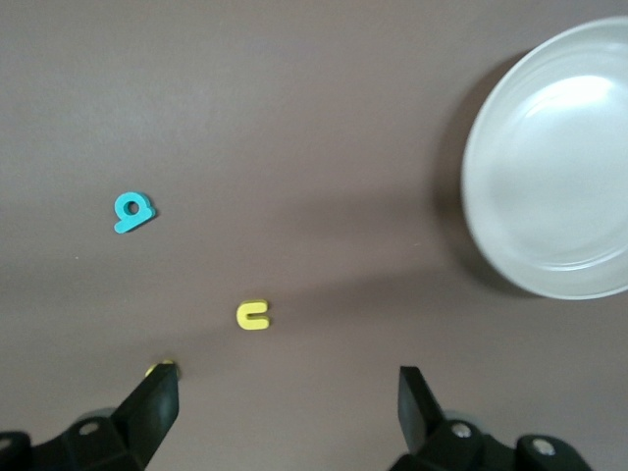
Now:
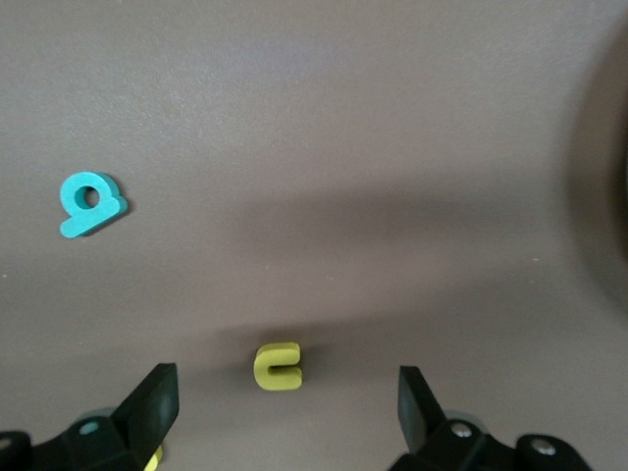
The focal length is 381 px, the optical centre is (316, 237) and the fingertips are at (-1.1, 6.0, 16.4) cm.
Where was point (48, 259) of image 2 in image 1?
[105, 247]
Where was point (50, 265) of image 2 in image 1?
[106, 250]
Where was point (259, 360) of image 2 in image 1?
[240, 310]
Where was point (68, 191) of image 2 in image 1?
[119, 204]
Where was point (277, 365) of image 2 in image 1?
[252, 313]
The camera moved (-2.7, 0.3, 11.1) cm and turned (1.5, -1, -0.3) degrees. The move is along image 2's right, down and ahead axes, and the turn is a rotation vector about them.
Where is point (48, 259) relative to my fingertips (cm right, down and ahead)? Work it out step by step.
Match in image 1: (105, 247)
Lens distortion: small
Without the rotation = (105, 247) rotated by (-1.5, 1, 0.3) degrees = (113, 256)
Shift in x = 113 − 48 = 65 px
Pixels from centre = 113 − 316 = -203 px
Depth = (focal length × move right − pixels from centre × move ahead) ÷ shift = (381 × (-2.7) − (-203) × 11.1) ÷ 65 = (-1028.7 − (-2253.3)) ÷ 65 = 1224.6 ÷ 65 = 18.8 cm
Right of the camera ≈ -13.4 cm
Down from the camera ≈ 1.1 cm
From the fingertips = (right, down, depth) − fingertips = (-13.4, 1.1, 18.8) − (-1.1, 6.0, 16.4) = (-12.3, -4.9, 2.4) cm
Would closing now pinch that exact spot? no
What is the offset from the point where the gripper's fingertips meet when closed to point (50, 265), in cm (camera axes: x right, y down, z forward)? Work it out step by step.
Match in image 1: (106, 250)
Lens distortion: small
Without the rotation = (106, 250) rotated by (-1.5, 1, 0.3) degrees = (114, 259)
Shift in x = 114 − 50 = 64 px
Pixels from centre = 114 − 316 = -202 px
Depth = (focal length × move right − pixels from centre × move ahead) ÷ shift = (381 × (-2.7) − (-202) × 11.1) ÷ 64 = (-1028.7 − (-2242.2)) ÷ 64 = 1213.5 ÷ 64 = 19.0 cm
Right of the camera ≈ -13.5 cm
Down from the camera ≈ 1.4 cm
From the fingertips = (right, down, depth) − fingertips = (-13.5, 1.4, 19.0) − (-1.1, 6.0, 16.4) = (-12.4, -4.6, 2.6) cm
Would closing now pinch that exact spot? no
